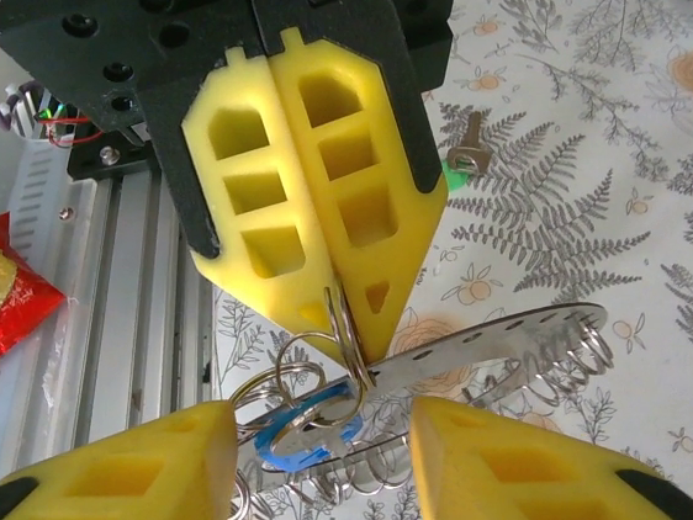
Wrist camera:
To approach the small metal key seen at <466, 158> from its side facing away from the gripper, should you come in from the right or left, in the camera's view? right
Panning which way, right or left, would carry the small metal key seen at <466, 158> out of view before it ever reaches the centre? left
